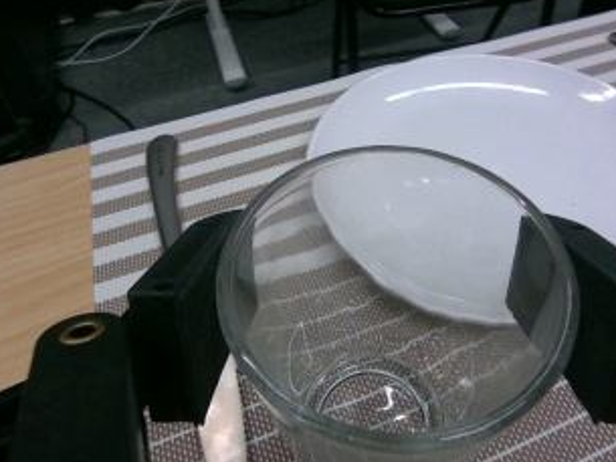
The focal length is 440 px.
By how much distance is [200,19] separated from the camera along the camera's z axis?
1.660m

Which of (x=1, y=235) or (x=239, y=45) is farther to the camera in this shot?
(x=239, y=45)

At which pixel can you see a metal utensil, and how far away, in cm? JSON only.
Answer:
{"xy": [160, 188], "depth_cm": 25.1}

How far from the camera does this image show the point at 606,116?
0.793ft

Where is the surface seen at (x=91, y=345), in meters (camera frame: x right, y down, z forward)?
(-0.031, 0.017, 0.067)

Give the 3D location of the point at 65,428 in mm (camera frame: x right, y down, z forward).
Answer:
(-28, 23, 53)

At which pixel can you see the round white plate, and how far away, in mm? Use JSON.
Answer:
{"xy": [562, 138], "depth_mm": 243}

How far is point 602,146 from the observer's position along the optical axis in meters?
0.234

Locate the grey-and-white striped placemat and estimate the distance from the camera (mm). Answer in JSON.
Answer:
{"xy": [249, 154], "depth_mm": 270}

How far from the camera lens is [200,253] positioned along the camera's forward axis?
8.4 cm

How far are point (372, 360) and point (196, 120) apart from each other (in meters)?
0.207

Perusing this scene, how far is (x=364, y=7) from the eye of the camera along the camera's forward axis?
2.616 feet

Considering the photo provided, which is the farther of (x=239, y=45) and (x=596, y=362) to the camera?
(x=239, y=45)

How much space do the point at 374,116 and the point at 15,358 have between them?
0.719 feet

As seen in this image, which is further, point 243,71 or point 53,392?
point 243,71

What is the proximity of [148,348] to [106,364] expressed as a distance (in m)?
0.013

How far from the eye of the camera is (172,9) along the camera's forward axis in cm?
168.1

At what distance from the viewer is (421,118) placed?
26.5cm

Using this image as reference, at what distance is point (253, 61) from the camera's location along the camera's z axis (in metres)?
1.439

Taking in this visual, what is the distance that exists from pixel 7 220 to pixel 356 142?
0.200 metres
